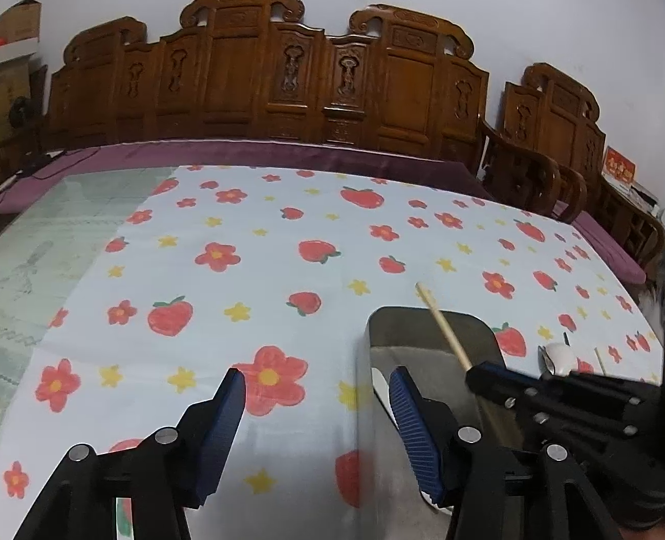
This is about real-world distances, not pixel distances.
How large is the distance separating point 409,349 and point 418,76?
1.204m

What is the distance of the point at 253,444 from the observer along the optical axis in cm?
20.6

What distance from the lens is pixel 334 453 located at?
0.210m

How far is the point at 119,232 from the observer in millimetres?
395

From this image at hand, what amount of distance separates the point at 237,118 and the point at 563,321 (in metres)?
1.248

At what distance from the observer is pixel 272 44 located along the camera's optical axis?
100.8 centimetres

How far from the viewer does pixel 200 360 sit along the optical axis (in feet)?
0.846

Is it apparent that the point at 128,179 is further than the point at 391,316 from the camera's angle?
Yes

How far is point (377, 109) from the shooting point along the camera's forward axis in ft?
3.729

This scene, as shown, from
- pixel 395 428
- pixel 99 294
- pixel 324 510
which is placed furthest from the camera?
pixel 99 294

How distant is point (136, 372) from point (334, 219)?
1.144 feet

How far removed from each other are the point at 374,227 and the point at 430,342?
0.231 m

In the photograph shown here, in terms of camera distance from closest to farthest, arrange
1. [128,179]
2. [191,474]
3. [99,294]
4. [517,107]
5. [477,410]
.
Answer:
[191,474]
[477,410]
[99,294]
[128,179]
[517,107]

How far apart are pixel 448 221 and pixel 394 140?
2.569 feet

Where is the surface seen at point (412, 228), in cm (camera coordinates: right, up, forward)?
(12.9, 6.7, 49.2)

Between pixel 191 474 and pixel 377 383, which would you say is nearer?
pixel 191 474

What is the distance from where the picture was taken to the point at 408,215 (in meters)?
0.528

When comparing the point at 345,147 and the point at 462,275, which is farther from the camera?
the point at 345,147

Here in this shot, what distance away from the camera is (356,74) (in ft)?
3.530

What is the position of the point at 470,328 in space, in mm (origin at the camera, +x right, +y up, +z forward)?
(130, -53, 272)

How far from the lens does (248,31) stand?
3.192 feet

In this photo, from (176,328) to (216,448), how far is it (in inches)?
9.26

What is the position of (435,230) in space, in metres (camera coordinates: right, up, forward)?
(0.171, 0.068, 0.503)
